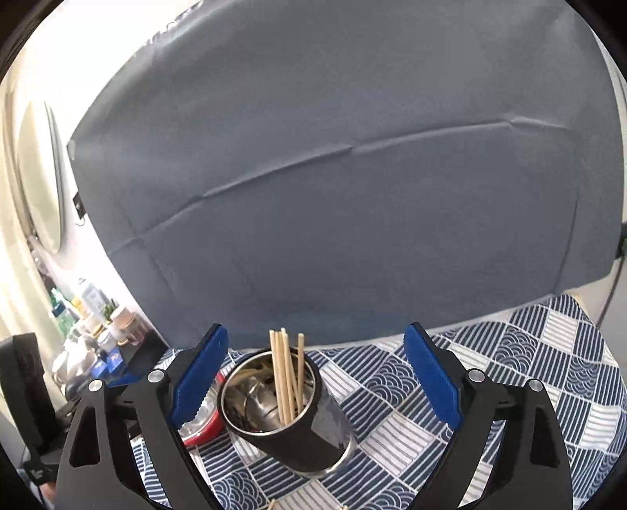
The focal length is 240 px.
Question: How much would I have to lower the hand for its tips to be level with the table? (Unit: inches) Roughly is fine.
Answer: 10 inches

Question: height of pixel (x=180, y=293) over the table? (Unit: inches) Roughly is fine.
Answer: 7 inches

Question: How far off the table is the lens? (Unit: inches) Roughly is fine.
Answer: 13 inches

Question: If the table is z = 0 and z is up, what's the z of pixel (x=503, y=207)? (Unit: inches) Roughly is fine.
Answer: 8 inches

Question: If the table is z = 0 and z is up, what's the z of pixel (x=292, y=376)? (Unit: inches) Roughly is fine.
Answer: 6 inches

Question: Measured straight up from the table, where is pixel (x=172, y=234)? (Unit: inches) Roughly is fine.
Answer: 11 inches

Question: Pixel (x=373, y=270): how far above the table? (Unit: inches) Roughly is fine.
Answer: 6 inches

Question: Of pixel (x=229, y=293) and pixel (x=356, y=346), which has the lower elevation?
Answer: Pixel (x=356, y=346)

